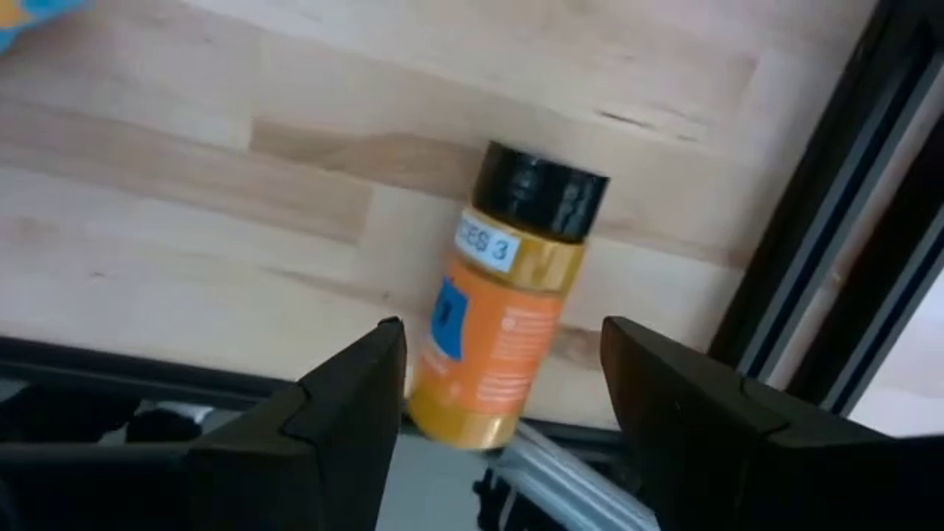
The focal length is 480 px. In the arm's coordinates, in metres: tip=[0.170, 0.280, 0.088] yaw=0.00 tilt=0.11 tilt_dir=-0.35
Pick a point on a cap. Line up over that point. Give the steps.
Cap: at (539, 193)
Going straight down, the gripper lands at: (483, 252)
Error right in the image ≈ 0.017 m
Error up in the image ≈ 0.019 m
Image right, in the arm's axes = (cos(yaw), sin(yaw)) = (cos(0.00), sin(0.00)) = (1.000, 0.000)
Image up, in the arm's axes = (-sin(yaw), cos(yaw)) = (0.000, 1.000)
Move = error right × image right + error up × image up = 0.017 × (1.000, 0.000) + 0.019 × (0.000, 1.000) = (0.017, 0.019) m
New position = tip + move = (0.170, 0.280) + (0.017, 0.019) = (0.187, 0.299) m
Length of the move = √(0.017² + 0.019²) = 0.025 m
Lined up to begin with (within 0.02 m)? 0.025 ≥ 0.02, so no
